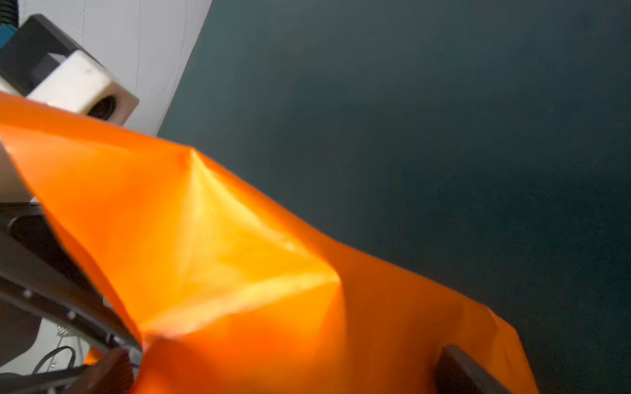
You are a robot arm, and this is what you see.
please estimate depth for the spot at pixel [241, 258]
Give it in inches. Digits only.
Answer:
3.0
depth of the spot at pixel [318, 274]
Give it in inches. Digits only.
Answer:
3.0
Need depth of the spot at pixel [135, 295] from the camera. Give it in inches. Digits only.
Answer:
3.0
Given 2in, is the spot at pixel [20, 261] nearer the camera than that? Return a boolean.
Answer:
false
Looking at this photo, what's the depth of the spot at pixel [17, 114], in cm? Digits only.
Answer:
6.7
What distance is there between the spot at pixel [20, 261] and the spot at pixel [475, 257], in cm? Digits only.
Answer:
21.0
